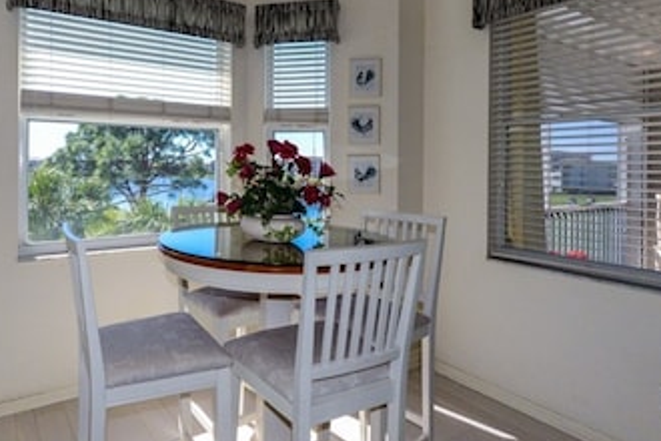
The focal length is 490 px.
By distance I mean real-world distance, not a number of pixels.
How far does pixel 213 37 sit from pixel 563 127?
1.98 metres

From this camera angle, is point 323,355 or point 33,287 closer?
point 323,355

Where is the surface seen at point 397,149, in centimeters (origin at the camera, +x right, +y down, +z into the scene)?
(36, -44, 307)

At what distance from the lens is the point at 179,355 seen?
144 cm

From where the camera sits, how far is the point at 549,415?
9.00 ft

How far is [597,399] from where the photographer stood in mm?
2577

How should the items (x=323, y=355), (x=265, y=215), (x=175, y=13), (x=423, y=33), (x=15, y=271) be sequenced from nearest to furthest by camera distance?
(x=323, y=355) → (x=265, y=215) → (x=15, y=271) → (x=175, y=13) → (x=423, y=33)

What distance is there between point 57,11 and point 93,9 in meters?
0.20

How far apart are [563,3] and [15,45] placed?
2.75 m

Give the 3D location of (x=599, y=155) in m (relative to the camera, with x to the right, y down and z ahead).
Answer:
(1.22, -0.32, 2.57)

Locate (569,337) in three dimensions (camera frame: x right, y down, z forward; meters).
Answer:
(1.11, 0.56, 2.67)

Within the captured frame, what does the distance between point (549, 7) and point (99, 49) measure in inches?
93.5

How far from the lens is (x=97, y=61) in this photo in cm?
249

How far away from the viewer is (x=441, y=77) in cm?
315

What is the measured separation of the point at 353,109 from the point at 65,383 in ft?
7.60

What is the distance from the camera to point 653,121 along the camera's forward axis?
2392 millimetres

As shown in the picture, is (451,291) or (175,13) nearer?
(175,13)

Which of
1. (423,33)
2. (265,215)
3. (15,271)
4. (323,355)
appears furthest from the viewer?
(423,33)

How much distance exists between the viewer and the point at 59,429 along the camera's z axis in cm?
219

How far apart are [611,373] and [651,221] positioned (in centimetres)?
71

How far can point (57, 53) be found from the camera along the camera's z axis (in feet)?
7.70

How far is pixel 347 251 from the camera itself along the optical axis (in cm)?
128

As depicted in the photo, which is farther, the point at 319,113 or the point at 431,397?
the point at 319,113
